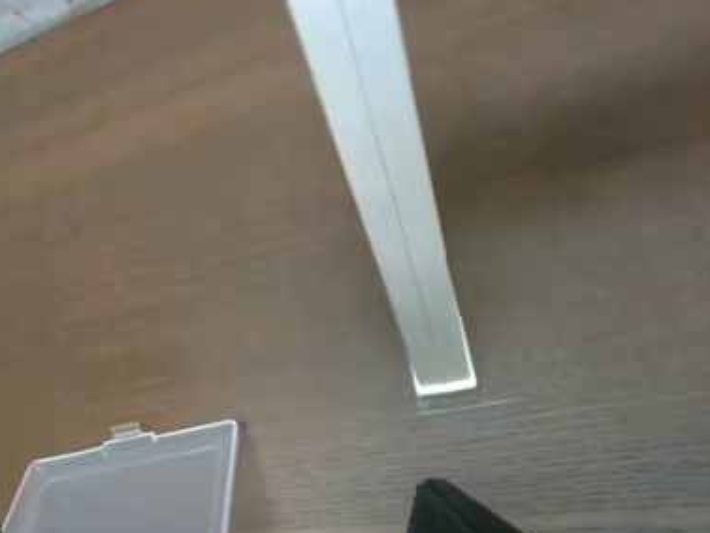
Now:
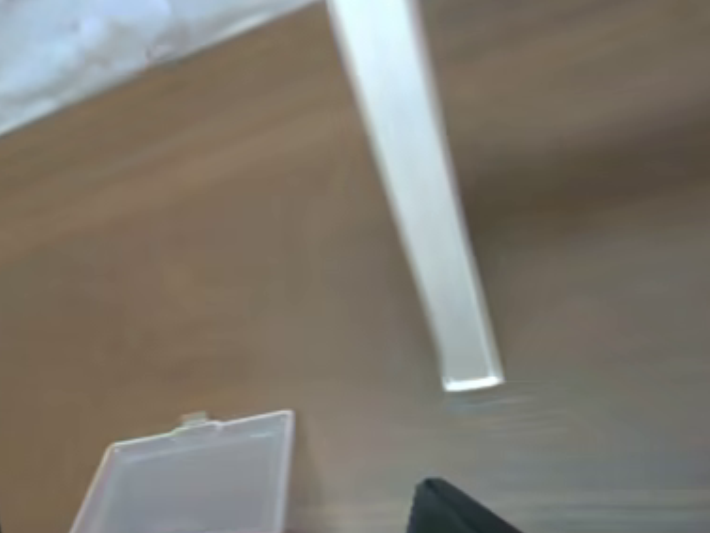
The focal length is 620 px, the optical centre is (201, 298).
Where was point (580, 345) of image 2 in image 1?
[568, 338]
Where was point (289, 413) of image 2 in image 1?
[233, 423]
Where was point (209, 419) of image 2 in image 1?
[144, 430]
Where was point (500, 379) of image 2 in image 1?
[475, 380]
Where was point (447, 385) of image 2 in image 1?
[417, 387]
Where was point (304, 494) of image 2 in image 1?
[253, 518]
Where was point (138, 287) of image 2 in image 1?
[61, 274]
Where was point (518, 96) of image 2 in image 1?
[491, 43]
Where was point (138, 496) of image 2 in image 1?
[62, 525]
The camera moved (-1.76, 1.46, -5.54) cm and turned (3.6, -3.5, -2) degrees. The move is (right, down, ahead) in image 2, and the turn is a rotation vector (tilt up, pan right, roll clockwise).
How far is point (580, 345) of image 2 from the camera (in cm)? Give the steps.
Match in image 1: (568, 338)
Lens distortion: small
Corrected for the turn = (568, 338) rotated by (-3.6, 3.5, 2) degrees = (622, 394)
Parallax in y = 394 − 345 = 49 px
Pixels from centre = 394 − 298 = 96 px
Depth = (focal length × move down − pixels from centre × move ahead) ÷ parallax = (620 × 1.46 − 96 × (-5.54)) ÷ 49 = (905.2 − (-531.84)) ÷ 49 = 1437.04 ÷ 49 = 29.3 cm
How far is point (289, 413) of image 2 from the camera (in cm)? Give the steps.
Match in image 1: (233, 423)
Lens distortion: small
Corrected for the turn = (233, 423) rotated by (-3.6, 3.5, 2) degrees = (267, 467)
Parallax in y = 467 − 413 = 54 px
Pixels from centre = 467 − 298 = 169 px
Depth = (focal length × move down − pixels from centre × move ahead) ÷ parallax = (620 × 1.46 − 169 × (-5.54)) ÷ 54 = (905.2 − (-936.26)) ÷ 54 = 1841.46 ÷ 54 = 34.1 cm
